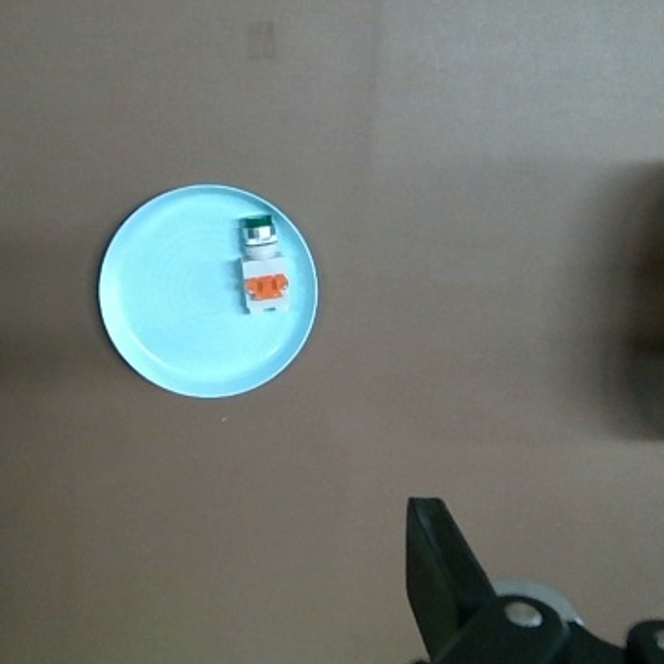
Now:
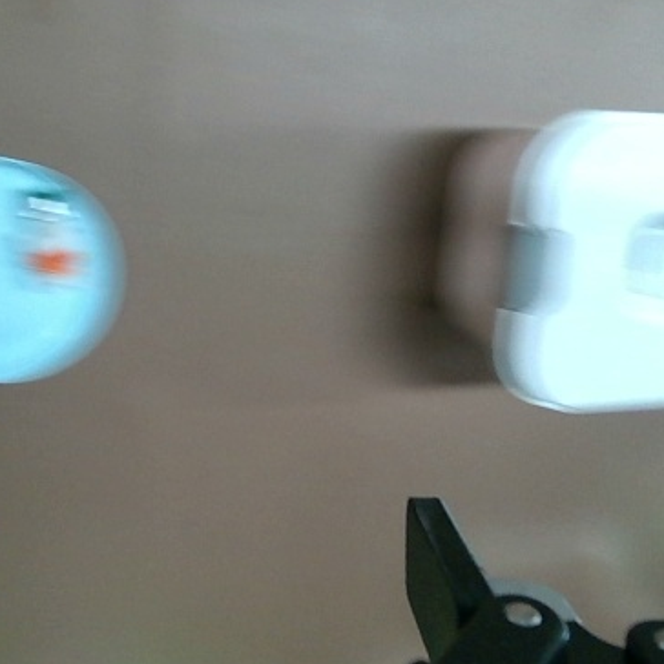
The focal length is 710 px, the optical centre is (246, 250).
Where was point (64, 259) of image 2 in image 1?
[270, 282]
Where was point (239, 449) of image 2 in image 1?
[437, 490]
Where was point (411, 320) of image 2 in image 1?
[637, 367]
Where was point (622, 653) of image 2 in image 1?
on the gripper
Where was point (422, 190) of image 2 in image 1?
[655, 225]
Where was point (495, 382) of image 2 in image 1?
out of view
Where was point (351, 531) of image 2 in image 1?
[557, 595]
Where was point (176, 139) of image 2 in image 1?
[386, 166]
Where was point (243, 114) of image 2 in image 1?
[457, 141]
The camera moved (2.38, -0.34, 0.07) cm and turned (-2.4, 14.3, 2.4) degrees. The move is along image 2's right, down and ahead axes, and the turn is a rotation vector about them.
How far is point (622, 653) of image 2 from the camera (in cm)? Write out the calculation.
Match in image 1: it moves with the camera, so can't triangulate
Estimated depth: about 10.1 cm
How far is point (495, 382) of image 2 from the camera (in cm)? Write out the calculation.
Match in image 1: out of view, so can't triangulate
Estimated depth: about 73.1 cm
